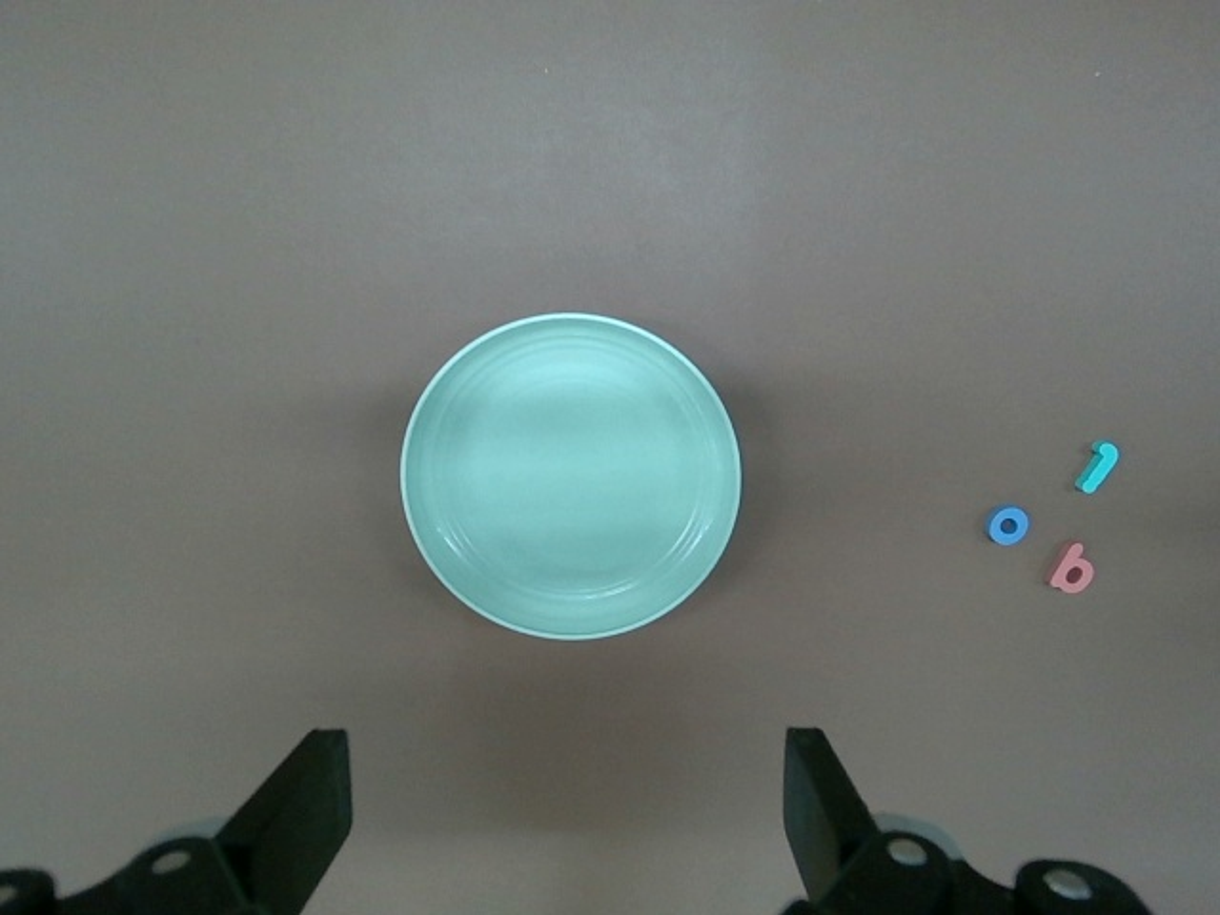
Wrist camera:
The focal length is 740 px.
Q: From where this photo was taken, how far away is the green plate, in mm? Tell me briefly.
A: Relative to the camera, the green plate sits at a depth of 449 mm.
Q: Does a 90 mm opening suffice to grasp the green plate across its width?
A: no
